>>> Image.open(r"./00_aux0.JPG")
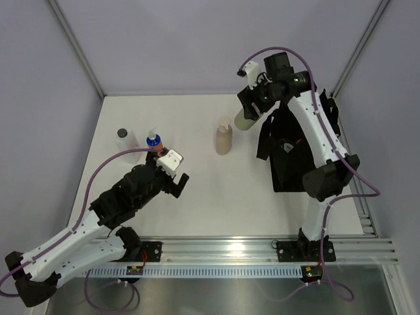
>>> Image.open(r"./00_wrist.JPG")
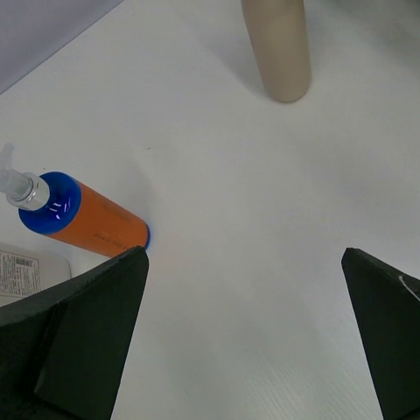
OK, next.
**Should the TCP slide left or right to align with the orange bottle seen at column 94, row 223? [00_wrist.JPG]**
From what I can see, left.

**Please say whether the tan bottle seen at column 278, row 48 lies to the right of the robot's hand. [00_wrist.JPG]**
yes

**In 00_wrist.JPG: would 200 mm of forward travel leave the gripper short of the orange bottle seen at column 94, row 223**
no

